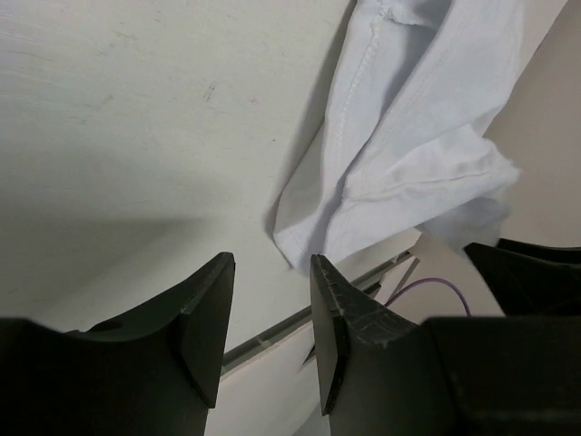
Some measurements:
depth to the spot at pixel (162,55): 11.5 centimetres
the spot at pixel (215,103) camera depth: 14.2 centimetres
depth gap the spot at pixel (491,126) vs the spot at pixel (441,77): 47.0 centimetres
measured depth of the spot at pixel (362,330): 7.1 centimetres
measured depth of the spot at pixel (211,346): 10.6 centimetres
